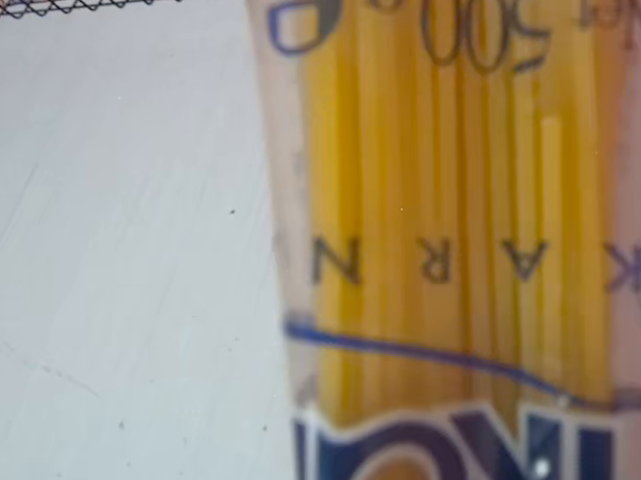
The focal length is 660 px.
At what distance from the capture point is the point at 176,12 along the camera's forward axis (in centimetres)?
26.0

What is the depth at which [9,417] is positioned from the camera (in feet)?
0.709

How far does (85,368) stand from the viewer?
0.209m

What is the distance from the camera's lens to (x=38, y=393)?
0.214 meters

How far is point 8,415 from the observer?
0.217 metres

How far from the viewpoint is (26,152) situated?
0.267m

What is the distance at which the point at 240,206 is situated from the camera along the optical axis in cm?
20.4

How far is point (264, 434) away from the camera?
0.171 m
